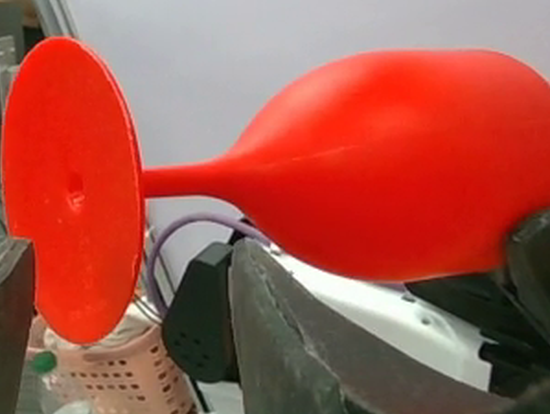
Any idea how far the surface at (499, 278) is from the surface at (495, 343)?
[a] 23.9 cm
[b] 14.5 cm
[b]
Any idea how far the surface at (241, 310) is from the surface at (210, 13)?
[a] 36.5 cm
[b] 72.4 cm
[b]
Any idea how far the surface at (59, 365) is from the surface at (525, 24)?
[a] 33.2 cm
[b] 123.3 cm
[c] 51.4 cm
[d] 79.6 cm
[d]
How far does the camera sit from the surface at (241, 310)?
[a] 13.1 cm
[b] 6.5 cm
[a]
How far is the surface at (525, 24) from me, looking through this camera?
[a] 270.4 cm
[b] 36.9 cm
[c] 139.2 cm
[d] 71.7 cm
[d]
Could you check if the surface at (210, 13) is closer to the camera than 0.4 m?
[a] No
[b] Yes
[a]
